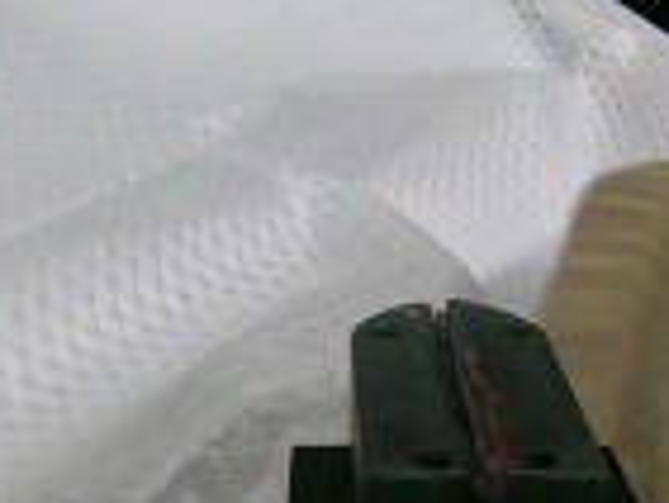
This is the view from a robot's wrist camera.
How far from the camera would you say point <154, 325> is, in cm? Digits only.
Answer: 25.4
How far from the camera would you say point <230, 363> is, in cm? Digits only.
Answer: 24.9
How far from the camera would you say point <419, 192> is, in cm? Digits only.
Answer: 30.9
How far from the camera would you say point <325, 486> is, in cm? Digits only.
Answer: 9.2
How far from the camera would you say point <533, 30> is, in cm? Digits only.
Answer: 38.3
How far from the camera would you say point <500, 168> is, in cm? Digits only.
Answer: 32.5
